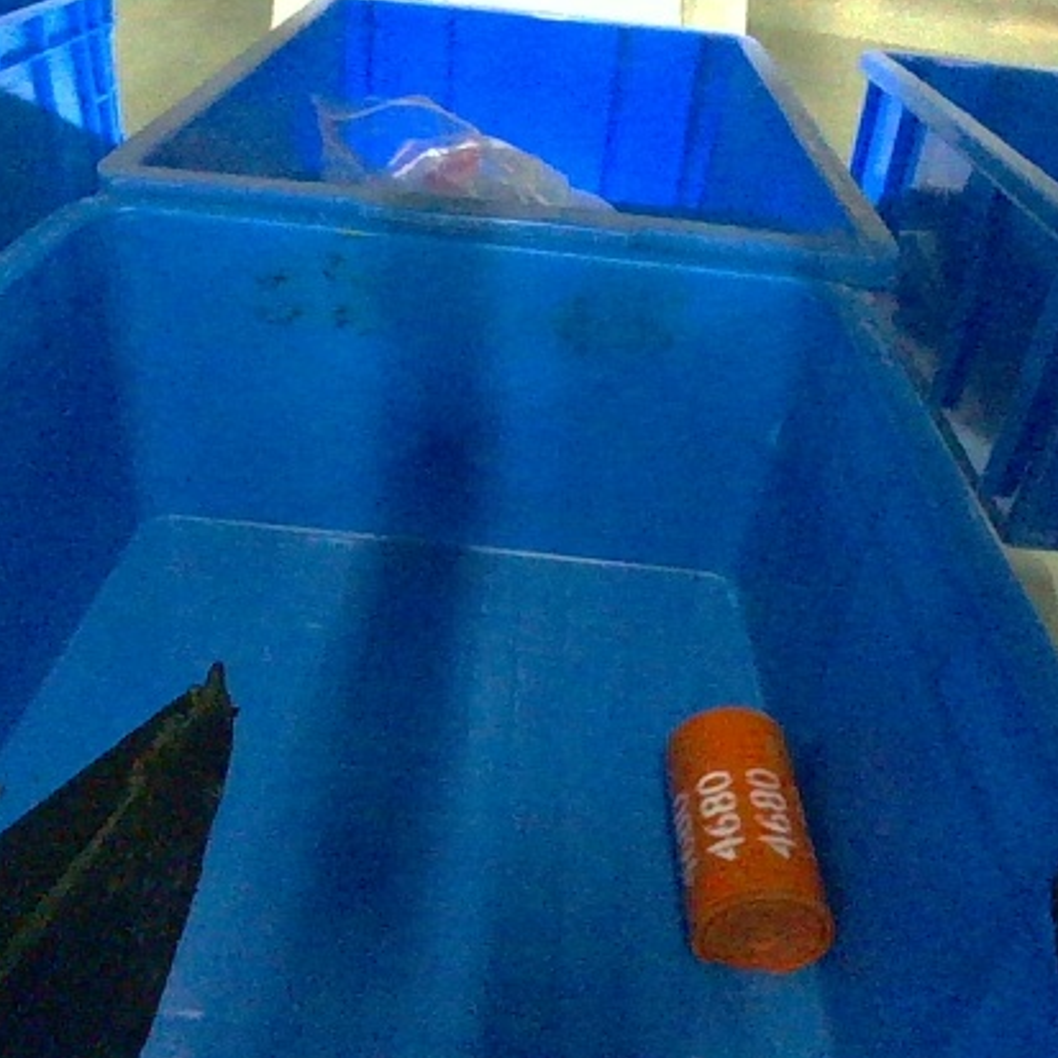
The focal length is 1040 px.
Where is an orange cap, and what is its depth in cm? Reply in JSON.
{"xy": [751, 836], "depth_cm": 33.1}
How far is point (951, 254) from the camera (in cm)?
65.4
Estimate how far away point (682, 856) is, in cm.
34.9
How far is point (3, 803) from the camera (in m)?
0.37
